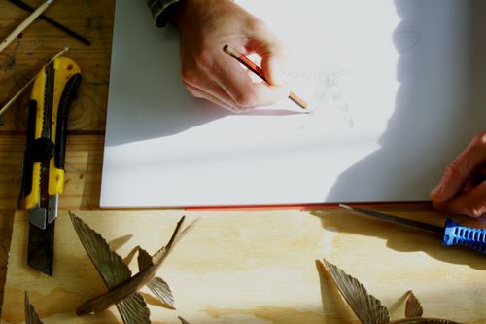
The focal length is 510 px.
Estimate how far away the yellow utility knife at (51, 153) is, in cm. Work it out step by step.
Edge pixels: (60, 57), (29, 265)
Physical size parallel to the image plane ≈ 26.5 cm
Apparent size = √((60 − 29)² + (265 − 57)²) = 210 px
Distance from the camera = focal length × physical size / apparent size = 510 × 26.5 / 210 = 64.4 cm
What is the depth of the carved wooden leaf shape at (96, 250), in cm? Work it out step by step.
Edge pixels: (71, 212), (116, 285)
Physical size parallel to the image plane ≈ 9.9 cm
Apparent size = √((116 − 71)² + (285 − 212)²) = 86 px
Distance from the camera = focal length × physical size / apparent size = 510 × 9.9 / 86 = 58.7 cm
